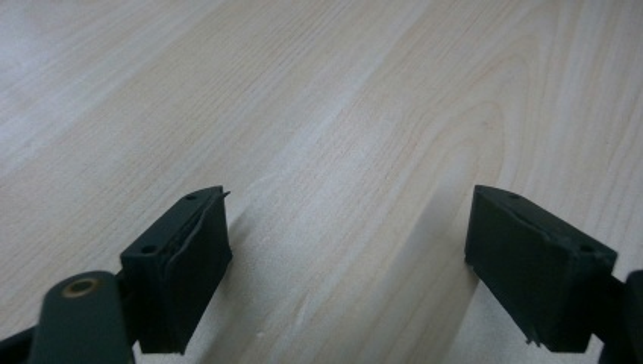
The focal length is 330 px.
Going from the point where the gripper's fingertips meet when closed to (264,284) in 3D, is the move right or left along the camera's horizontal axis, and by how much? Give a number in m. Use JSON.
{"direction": "left", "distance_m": 0.027}

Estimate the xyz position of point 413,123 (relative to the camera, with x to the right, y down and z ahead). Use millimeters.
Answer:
(36, -23, 128)

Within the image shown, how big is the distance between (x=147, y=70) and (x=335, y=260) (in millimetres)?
112

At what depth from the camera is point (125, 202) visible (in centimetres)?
11.4

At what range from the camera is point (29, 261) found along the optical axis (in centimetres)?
10.5

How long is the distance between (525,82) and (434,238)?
0.271ft

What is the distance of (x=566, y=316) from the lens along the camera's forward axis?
0.061m

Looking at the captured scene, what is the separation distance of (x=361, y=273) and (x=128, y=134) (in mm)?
101

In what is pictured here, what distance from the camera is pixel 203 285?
7.6cm

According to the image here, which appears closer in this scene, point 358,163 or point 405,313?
point 405,313

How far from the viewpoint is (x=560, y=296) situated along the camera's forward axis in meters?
0.061

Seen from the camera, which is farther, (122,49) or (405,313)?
(122,49)

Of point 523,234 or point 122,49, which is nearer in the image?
point 523,234

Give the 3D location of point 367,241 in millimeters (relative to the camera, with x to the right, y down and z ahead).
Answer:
(15, 20, 109)

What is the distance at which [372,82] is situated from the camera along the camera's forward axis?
0.137m

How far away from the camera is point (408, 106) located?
13.2 centimetres

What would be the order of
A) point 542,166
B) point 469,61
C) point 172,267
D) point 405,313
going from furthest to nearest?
point 469,61 > point 542,166 > point 405,313 > point 172,267

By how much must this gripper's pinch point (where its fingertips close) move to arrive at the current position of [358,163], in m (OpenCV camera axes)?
(0.004, -0.015, 0.007)

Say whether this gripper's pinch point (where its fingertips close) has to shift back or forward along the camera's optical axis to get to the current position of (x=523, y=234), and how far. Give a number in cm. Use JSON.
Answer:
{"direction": "back", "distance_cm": 4.3}

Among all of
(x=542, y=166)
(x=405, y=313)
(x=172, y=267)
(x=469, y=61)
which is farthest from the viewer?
(x=469, y=61)

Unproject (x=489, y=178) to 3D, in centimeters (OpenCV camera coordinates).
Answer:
(6.0, -0.1, 11.8)

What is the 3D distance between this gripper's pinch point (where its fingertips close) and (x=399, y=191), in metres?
0.019

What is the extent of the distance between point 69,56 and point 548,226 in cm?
18.5

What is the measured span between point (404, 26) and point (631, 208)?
113 millimetres

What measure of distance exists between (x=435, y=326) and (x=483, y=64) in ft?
0.360

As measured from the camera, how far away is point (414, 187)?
0.117 metres

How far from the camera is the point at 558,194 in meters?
0.116
